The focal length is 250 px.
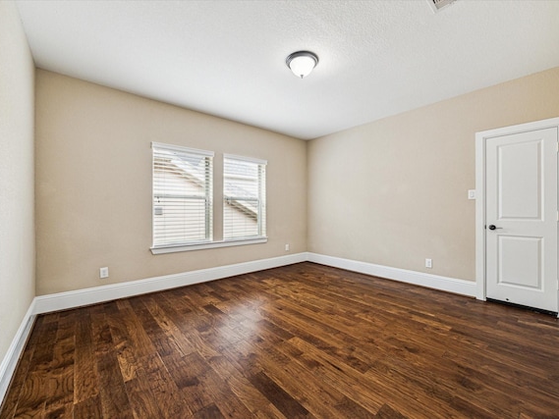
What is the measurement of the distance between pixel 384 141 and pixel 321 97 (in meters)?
1.42

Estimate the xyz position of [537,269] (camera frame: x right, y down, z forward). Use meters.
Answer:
(2.87, 0.66, 2.74)

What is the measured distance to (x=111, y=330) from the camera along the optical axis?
241cm

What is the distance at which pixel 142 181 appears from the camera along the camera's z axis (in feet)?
11.3

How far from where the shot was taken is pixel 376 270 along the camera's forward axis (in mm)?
4239

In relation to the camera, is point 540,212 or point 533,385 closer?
point 533,385

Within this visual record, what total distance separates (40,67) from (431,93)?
4607 mm

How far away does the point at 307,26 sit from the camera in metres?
2.12

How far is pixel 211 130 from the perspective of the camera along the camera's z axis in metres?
4.10

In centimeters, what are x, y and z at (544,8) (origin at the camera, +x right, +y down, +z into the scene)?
(203, -154, 188)

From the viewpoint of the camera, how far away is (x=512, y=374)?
170 centimetres

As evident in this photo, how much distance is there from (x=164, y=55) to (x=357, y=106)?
2576mm

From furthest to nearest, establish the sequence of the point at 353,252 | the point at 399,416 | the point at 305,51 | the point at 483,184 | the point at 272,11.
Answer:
the point at 353,252 > the point at 483,184 > the point at 305,51 > the point at 272,11 > the point at 399,416

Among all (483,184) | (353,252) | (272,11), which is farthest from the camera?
(353,252)

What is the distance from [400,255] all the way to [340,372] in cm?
270

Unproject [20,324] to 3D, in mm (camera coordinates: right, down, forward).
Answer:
(-2174, 965, 2157)

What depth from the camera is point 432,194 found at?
358 cm

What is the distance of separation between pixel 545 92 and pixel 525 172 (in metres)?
0.87

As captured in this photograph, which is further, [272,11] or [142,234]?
[142,234]

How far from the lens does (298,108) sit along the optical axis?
3798 millimetres

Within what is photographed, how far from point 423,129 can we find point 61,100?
4653mm

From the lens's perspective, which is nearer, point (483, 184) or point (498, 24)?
point (498, 24)

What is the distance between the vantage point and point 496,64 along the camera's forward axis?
260 centimetres
